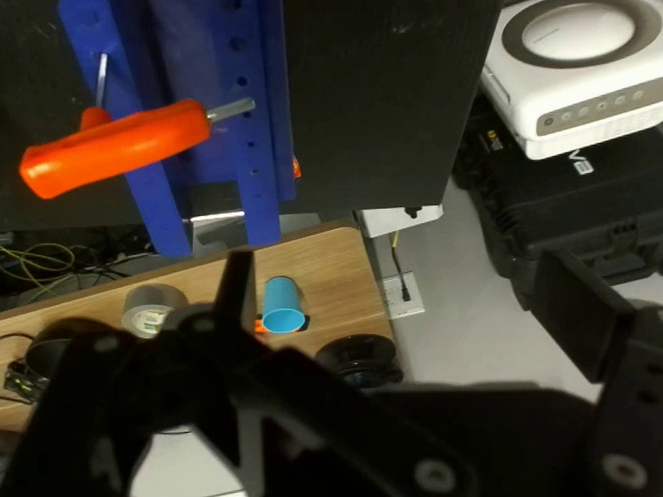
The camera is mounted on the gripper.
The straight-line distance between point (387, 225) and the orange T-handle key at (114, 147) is 1.115 m.
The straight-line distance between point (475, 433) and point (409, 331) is 1.356 m.
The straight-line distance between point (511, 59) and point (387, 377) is 0.727 m.
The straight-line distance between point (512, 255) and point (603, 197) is 0.234 m.
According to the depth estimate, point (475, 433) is 0.085 m from the camera.
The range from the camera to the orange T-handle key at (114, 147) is 0.191 m.
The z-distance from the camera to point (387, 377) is 1.095 m.
